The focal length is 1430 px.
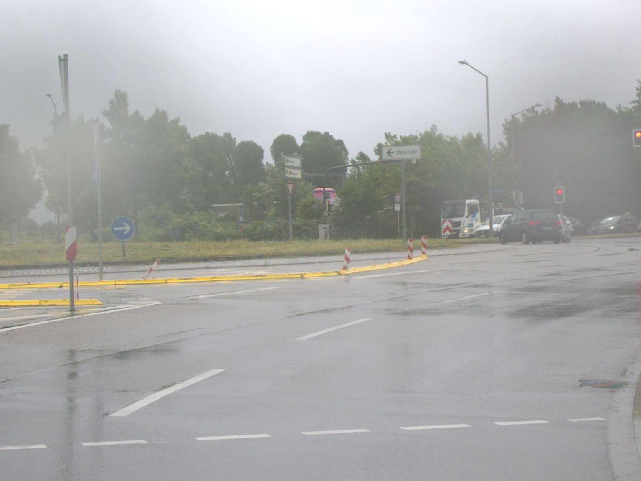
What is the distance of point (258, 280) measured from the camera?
28.1 metres

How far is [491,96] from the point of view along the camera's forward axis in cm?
4514

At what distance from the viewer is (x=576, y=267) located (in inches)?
1242

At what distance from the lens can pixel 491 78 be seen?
1769 inches

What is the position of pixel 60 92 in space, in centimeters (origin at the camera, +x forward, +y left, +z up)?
(2079, 378, 214)

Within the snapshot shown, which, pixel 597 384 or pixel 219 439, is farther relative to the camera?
pixel 597 384

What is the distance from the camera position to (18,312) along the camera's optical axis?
2081cm

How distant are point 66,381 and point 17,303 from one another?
1818mm

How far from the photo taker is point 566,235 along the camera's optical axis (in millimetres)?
66387

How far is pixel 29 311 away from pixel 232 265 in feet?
41.4

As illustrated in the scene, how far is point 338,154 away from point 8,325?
92.0 ft

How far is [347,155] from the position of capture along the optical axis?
150ft

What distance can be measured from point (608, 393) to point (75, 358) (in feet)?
35.4

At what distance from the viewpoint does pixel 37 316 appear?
19819 millimetres

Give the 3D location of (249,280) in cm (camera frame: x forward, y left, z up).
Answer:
(2807, 139, -78)

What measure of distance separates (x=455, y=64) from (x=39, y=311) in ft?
86.9

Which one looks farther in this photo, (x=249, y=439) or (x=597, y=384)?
(x=597, y=384)

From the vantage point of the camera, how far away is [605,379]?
12853 millimetres

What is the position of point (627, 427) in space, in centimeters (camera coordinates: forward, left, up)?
(1024, -220, -133)

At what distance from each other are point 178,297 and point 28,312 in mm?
3064
